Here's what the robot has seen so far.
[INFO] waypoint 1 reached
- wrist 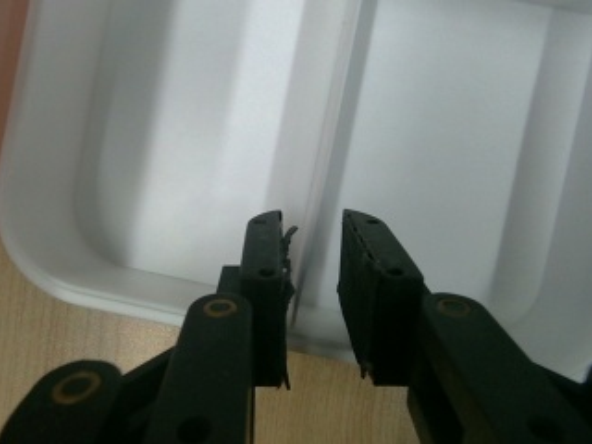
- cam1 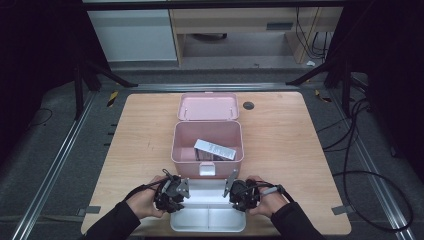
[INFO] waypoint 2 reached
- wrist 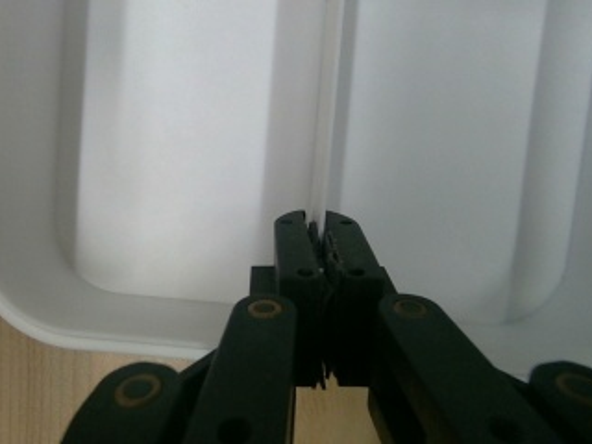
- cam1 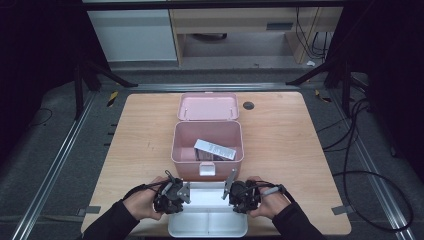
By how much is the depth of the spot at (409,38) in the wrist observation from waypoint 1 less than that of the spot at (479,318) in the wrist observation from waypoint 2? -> 0.024 meters
